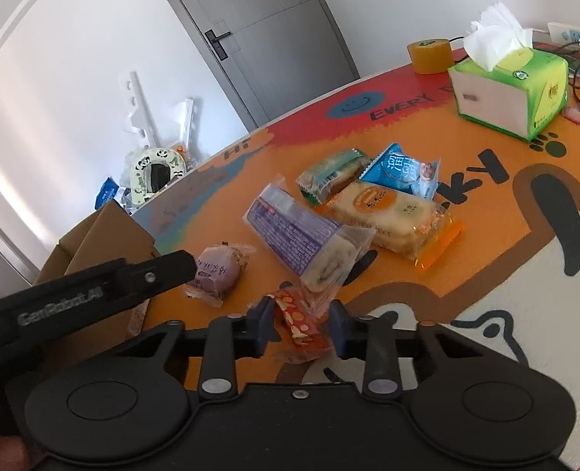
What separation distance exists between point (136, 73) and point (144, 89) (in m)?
0.13

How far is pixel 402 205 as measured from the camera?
0.550 feet

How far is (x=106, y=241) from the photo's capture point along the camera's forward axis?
236 millimetres

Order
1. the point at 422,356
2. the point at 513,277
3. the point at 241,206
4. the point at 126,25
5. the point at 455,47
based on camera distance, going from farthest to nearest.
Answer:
1. the point at 126,25
2. the point at 455,47
3. the point at 241,206
4. the point at 513,277
5. the point at 422,356

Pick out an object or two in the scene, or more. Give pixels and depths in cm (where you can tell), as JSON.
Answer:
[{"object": "long purple-labelled roll pack", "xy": [304, 237], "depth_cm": 18.2}, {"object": "red-orange wrapped snack", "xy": [301, 323]}]

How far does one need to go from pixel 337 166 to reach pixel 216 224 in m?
0.16

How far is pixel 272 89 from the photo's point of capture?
5.577 ft

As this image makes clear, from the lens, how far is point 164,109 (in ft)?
5.30

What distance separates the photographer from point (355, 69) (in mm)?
1675

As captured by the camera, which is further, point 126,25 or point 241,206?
point 126,25

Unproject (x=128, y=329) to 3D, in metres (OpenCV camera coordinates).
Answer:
(-0.150, 0.086, 0.221)

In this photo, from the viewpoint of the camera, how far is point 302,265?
0.17 m

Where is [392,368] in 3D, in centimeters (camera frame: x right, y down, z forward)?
(2.5, 3.3, 6.2)

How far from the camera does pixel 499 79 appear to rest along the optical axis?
16.5cm

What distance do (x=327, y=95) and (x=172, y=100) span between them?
60.03 inches

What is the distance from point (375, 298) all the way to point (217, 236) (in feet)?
0.63

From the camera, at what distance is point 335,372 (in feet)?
0.47

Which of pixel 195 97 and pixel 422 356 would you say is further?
pixel 195 97
